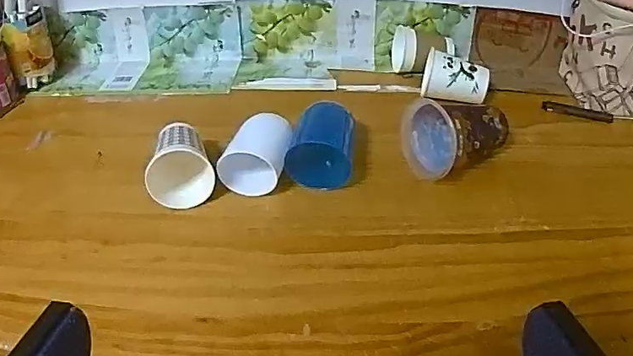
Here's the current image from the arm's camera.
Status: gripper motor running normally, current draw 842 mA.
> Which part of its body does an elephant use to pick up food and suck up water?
An elephant uses its trunk to pick up food and suck up water.
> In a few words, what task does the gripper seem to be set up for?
Picking up or arranging cups
> Teleop here, how wide is the blue cup at pixel (321, 148) so I can set the jaws?
67 millimeters
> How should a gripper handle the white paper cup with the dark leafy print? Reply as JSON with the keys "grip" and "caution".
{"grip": "close gently around the sides of the cup", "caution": "squeezing too hard could crush the thin wall"}
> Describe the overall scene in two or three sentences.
Several cups lie on their sides on a wooden tabletop, with open space in front of them. Behind them are printed sheets showing green fruit and leaves, along with a printed bag at the right. Two dark gripper tips show at the bottom corners.
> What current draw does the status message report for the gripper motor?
The gripper motor is drawing 842 mA.
